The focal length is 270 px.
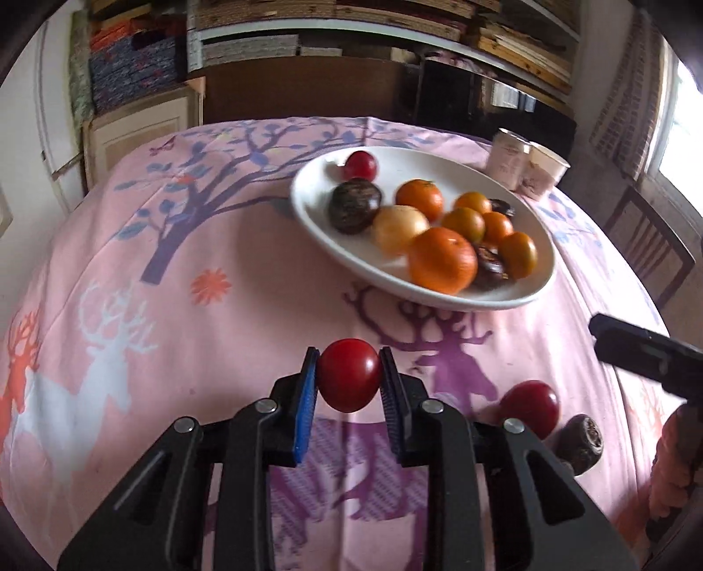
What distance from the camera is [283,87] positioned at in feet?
2.65

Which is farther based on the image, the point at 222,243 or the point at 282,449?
the point at 222,243

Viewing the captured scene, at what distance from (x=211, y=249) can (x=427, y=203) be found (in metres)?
0.18

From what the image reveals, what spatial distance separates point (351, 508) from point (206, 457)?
0.266 feet

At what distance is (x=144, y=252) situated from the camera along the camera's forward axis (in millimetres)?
193

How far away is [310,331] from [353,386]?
69 mm

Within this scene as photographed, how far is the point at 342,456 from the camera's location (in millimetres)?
118

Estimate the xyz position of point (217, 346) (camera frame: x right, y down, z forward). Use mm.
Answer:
(-80, 35, 150)

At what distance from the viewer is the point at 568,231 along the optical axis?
0.29 metres

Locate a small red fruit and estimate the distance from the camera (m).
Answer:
(349,376), 0.102 m

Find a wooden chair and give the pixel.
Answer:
[650, 251]

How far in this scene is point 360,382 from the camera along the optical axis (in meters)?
0.10

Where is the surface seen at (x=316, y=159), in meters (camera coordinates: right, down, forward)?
(-0.032, -0.133, 0.253)

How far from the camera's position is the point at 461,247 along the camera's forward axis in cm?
15.8

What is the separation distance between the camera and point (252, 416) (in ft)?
0.24

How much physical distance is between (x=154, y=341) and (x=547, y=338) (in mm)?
296

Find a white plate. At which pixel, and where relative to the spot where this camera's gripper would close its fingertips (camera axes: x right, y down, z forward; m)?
[316,185], offset (-0.030, -0.135, 0.115)

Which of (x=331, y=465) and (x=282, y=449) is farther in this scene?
(x=331, y=465)

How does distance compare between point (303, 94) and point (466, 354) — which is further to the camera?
point (303, 94)

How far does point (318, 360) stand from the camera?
111 mm
